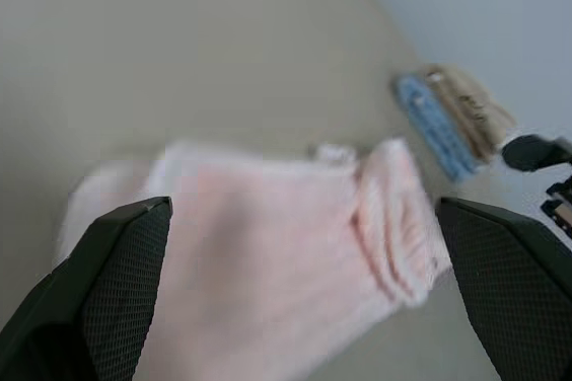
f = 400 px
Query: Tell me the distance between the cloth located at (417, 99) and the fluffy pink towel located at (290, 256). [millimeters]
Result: They're about 404 mm apart.
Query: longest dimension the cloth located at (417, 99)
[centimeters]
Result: Around 16.8 cm long.
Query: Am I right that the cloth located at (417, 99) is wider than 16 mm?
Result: Yes.
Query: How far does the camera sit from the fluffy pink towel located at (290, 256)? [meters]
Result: It's roughly 0.228 m from the lens.
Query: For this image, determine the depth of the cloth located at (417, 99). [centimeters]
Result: That's 54.7 cm.
